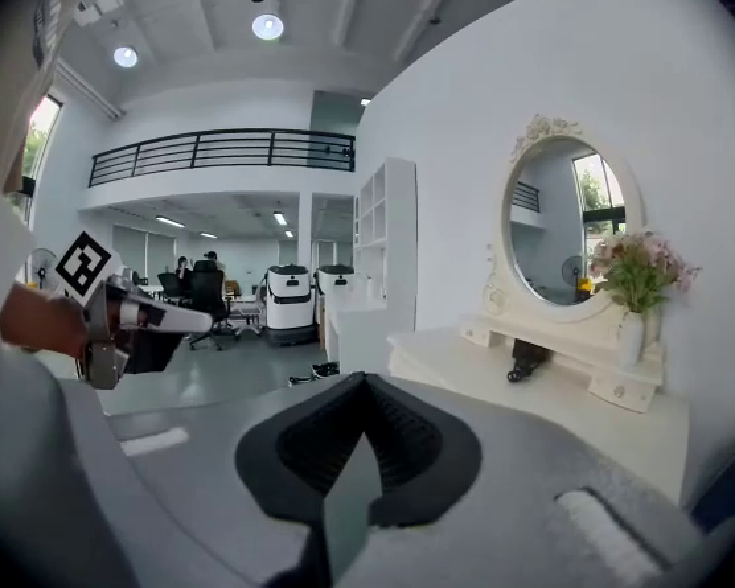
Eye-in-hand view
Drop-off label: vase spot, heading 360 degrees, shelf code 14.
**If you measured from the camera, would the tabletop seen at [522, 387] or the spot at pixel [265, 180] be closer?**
the tabletop seen at [522, 387]

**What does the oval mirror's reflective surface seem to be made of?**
Glass

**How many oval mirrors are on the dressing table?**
There is one oval mirror on the dressing table.

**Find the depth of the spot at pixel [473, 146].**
roughly 0.79 meters

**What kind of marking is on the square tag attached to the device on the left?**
It has a blocky black-and-white pattern, like a printed fiducial marker.

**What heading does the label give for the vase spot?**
The label gives a heading of 360 degrees.

